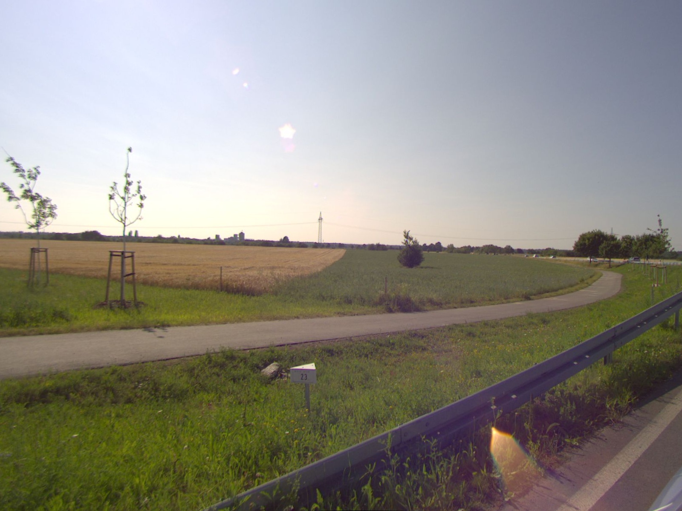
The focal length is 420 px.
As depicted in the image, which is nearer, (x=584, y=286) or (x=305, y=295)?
(x=305, y=295)

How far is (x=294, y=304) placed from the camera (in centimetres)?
1615

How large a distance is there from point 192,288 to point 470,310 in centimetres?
1271

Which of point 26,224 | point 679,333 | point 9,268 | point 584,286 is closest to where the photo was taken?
point 679,333

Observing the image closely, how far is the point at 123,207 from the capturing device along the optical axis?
46.3ft

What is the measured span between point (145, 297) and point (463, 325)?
38.3 ft

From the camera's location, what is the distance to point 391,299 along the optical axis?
55.3 ft

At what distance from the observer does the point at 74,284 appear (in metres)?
21.2

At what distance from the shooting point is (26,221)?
20.7 m

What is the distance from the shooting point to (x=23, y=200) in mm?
20327

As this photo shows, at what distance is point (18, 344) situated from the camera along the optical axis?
26.5ft

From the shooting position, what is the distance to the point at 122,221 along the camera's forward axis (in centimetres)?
1429

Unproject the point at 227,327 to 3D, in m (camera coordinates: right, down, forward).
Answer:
(-2.77, 1.70, 10.58)

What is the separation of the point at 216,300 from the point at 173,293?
2234mm

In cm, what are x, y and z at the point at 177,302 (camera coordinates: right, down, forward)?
(-560, 156, 1489)

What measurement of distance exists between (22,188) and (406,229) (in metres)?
61.4

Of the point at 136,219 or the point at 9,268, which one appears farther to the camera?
the point at 9,268

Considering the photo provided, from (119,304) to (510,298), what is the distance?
64.1ft

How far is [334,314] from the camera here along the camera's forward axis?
1408 cm

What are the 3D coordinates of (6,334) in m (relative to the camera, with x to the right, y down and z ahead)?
(-6.81, 1.56, 9.01)

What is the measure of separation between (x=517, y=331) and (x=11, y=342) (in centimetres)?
1208

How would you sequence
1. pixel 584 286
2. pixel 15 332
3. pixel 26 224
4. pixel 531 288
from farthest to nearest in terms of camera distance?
1. pixel 584 286
2. pixel 531 288
3. pixel 26 224
4. pixel 15 332

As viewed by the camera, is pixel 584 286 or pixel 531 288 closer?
pixel 531 288
